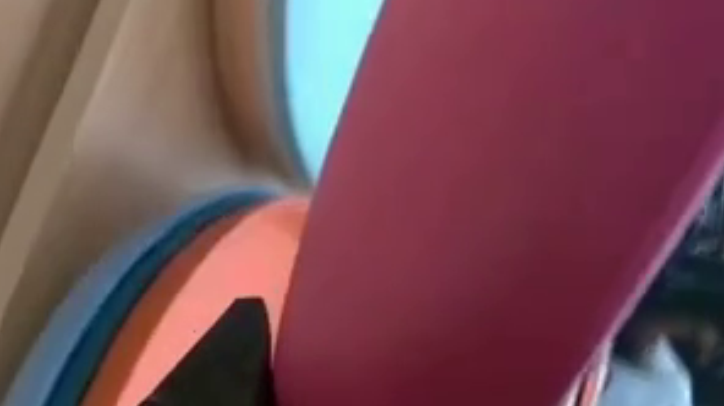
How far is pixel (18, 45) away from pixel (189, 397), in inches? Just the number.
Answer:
8.3
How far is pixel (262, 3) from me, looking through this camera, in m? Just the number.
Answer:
0.260
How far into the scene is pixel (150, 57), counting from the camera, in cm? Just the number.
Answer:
24.4
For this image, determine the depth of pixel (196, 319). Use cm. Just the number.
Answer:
21.6
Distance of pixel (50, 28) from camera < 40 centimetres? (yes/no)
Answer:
yes
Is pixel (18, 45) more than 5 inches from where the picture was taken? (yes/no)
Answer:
yes
